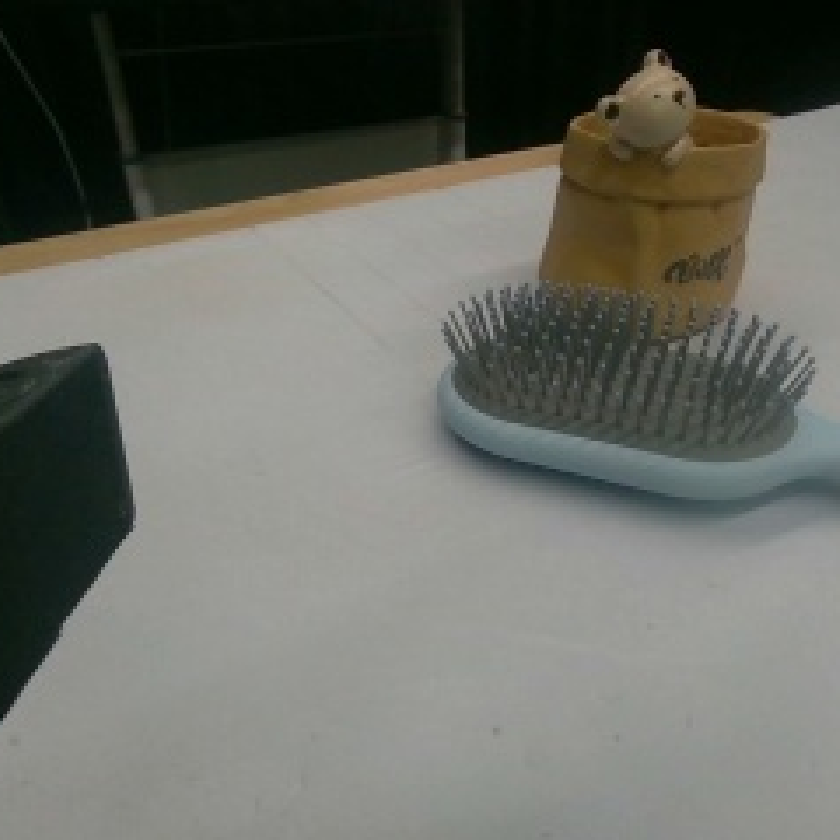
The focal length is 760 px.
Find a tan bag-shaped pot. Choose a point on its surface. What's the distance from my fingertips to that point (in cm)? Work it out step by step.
Where the fingertips would meet: pixel (500, 388), depth ≈ 10.8 cm
Tan bag-shaped pot: pixel (649, 236), depth ≈ 27.7 cm
Forward = object depth − fingertip depth = 27.7 − 10.8 = 16.9 cm
Right of the fingertips ≈ 6.2 cm
Down from the fingertips ≈ -6.3 cm
Straight-line distance = √(forward² + right² + down²) = √(16.9² + 6.2² + (-6.3)²) = 19.1 cm
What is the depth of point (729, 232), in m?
0.289
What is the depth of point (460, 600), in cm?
19.9
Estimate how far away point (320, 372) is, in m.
0.291
